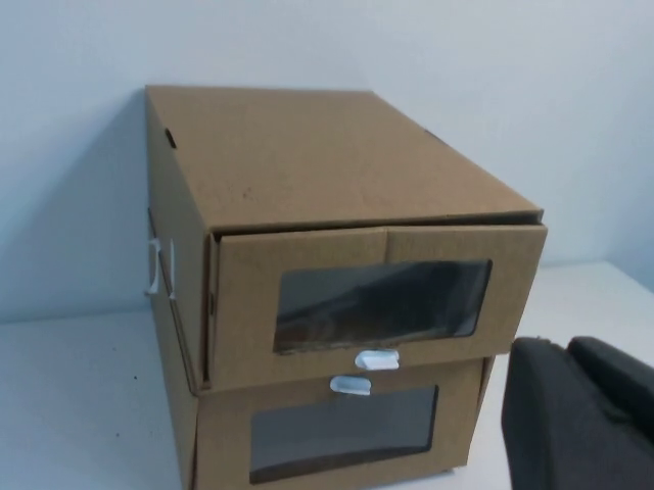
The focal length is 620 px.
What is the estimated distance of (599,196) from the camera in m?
1.002

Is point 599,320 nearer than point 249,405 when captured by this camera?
No

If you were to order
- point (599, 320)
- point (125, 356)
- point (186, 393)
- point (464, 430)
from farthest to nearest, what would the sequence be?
point (599, 320), point (125, 356), point (464, 430), point (186, 393)

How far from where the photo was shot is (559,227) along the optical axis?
1.006 metres

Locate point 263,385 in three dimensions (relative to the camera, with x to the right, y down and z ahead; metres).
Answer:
(-0.046, 0.105, 0.493)

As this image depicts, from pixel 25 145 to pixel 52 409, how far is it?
0.285 metres

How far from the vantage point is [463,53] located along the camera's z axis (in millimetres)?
795

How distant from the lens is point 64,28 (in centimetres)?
63.4

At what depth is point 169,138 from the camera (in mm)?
541

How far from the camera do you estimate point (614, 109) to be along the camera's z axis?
0.921m

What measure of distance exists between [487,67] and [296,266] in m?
0.517

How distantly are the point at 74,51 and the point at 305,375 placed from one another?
1.381 ft

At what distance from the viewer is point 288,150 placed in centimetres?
55.0

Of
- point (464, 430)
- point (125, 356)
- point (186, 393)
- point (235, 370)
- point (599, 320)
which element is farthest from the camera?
point (599, 320)

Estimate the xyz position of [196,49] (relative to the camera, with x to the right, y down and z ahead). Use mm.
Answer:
(-136, -225, 685)

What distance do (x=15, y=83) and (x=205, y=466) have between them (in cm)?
43.5

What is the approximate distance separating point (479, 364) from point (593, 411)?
0.498m

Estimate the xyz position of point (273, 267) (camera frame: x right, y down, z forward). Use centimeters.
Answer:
(-3.3, 1.0, 42.7)

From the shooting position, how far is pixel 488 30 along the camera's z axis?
0.789 metres

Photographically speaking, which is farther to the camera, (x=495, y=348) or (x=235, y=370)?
(x=495, y=348)

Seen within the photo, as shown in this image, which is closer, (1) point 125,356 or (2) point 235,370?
(2) point 235,370

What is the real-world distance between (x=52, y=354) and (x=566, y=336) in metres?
0.672

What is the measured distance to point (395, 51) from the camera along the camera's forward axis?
0.763m
